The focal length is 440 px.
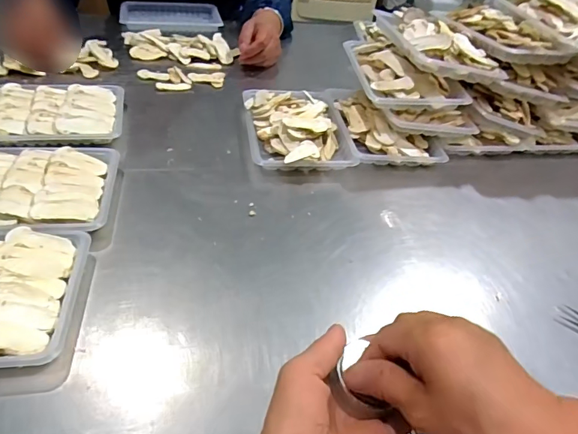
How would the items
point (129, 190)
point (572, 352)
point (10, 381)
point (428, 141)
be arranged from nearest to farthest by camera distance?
point (10, 381), point (572, 352), point (129, 190), point (428, 141)

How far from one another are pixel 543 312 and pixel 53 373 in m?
0.47

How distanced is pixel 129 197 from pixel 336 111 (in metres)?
0.34

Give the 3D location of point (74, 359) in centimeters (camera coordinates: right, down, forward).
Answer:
(-17.7, 11.8, 36.0)

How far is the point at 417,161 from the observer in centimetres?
63.6

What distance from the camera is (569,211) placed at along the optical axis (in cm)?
60.6

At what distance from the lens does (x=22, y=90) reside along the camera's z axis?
0.62m

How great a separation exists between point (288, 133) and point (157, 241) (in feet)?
0.77

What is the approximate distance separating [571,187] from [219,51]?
671mm

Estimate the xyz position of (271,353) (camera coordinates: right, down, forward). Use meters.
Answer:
(-0.016, 0.121, 0.388)

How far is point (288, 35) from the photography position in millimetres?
965

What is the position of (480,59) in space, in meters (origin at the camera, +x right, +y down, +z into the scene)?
(0.261, -0.214, 0.594)

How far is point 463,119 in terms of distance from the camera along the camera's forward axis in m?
0.65

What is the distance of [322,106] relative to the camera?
2.118 feet

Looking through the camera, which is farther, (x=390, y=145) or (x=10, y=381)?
(x=390, y=145)

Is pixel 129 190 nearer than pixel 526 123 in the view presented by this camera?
Yes

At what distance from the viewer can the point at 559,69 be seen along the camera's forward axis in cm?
67.9

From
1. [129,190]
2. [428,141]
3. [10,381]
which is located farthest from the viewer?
[428,141]

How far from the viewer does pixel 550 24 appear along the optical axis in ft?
2.04

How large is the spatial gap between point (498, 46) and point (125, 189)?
0.53 m

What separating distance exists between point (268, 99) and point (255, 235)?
255 mm

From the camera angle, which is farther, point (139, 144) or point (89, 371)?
point (139, 144)

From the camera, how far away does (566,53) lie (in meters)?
0.60
